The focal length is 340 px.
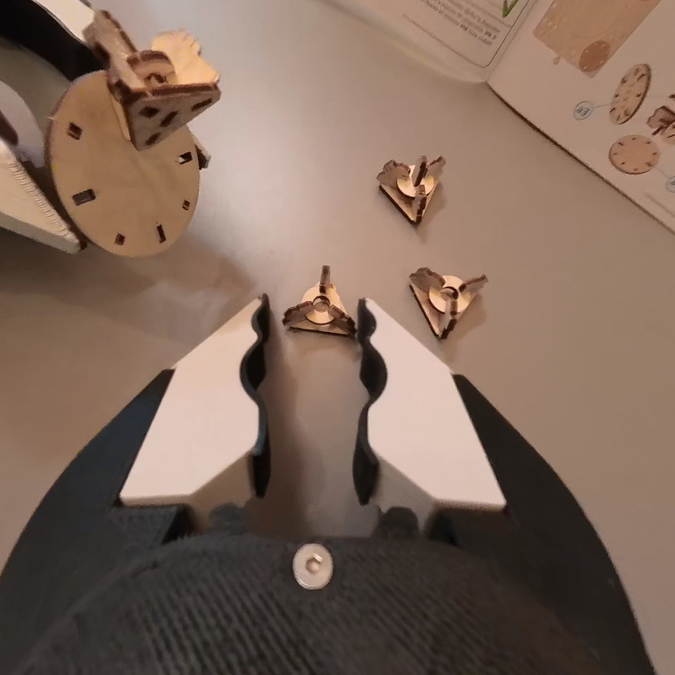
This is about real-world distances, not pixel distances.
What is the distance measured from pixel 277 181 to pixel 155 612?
174 mm

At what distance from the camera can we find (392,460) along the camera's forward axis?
71 mm

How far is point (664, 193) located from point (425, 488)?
0.19m

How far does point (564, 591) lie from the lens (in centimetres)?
5.4

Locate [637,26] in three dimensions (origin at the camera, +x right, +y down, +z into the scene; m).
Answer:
(0.122, -0.127, 0.146)

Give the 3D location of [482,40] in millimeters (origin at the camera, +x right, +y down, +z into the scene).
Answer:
(74, -154, 179)

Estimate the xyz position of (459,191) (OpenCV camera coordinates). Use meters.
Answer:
(0.060, -0.074, 0.175)

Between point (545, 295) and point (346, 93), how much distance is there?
15.0 centimetres

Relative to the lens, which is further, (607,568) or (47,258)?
(47,258)

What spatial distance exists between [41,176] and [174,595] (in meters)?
0.10

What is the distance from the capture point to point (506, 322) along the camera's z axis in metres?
0.16

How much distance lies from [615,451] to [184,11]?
12.90 inches

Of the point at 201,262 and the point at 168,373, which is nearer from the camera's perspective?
the point at 168,373

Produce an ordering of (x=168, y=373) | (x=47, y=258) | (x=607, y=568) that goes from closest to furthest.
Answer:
(x=607, y=568) < (x=168, y=373) < (x=47, y=258)

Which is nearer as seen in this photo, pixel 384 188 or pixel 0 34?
pixel 0 34

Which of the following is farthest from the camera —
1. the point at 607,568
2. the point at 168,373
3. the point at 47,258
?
the point at 47,258

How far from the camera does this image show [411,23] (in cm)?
19.0

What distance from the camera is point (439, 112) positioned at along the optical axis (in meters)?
0.19

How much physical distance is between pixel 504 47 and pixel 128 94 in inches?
7.62

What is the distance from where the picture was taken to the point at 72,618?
43 millimetres

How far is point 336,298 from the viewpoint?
14.7 centimetres

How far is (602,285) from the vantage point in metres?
0.16

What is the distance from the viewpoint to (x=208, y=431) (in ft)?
0.24
